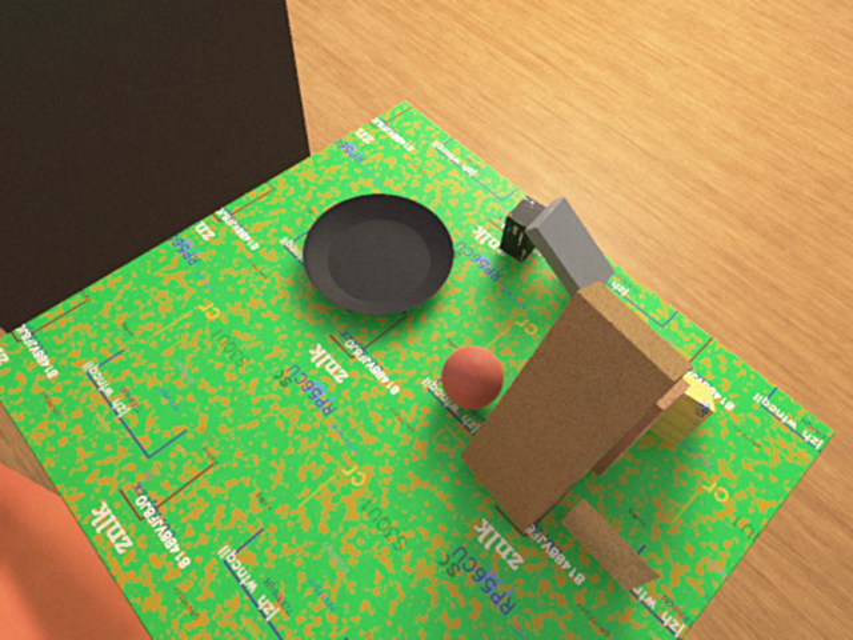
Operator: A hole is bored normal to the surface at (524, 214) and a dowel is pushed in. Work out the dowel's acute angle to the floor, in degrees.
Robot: 90 deg.
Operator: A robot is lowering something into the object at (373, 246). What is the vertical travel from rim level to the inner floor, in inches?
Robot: 0.7 inches.
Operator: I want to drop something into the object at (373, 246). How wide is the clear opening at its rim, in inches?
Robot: 7.2 inches.
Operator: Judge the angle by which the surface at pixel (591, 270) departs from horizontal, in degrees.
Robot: 36 deg.
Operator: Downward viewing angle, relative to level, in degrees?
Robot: 59 deg.
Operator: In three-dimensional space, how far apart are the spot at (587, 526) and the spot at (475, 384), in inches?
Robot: 6.6 inches.
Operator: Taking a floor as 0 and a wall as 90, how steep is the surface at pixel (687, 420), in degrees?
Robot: 90 deg.
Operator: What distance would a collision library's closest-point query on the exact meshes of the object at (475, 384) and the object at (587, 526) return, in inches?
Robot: 5.1 inches.
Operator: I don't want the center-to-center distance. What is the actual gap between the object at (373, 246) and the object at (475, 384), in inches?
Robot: 3.1 inches.
